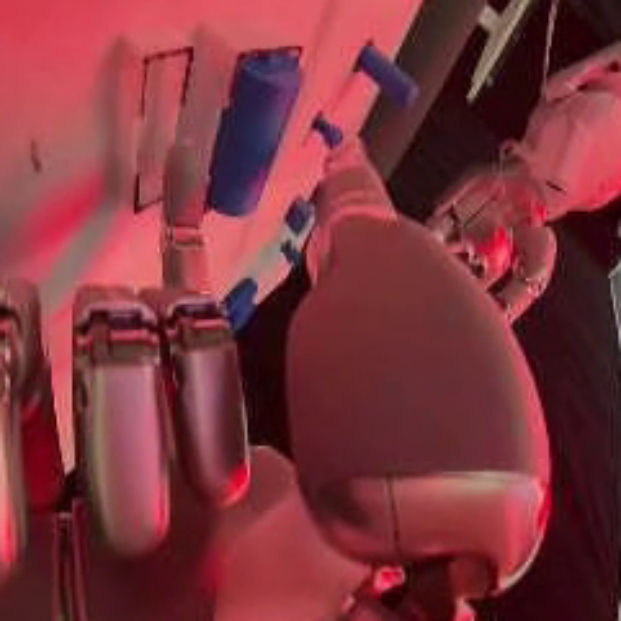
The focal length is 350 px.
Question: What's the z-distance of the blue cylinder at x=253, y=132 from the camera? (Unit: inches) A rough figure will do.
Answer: About 5 inches.

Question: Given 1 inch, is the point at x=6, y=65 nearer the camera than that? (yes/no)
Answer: No.

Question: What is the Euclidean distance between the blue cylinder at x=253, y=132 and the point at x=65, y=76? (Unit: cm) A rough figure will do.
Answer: About 7 centimeters.

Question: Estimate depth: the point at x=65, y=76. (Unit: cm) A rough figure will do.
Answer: About 7 centimeters.

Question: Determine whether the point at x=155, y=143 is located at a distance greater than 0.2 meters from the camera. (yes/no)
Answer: No.

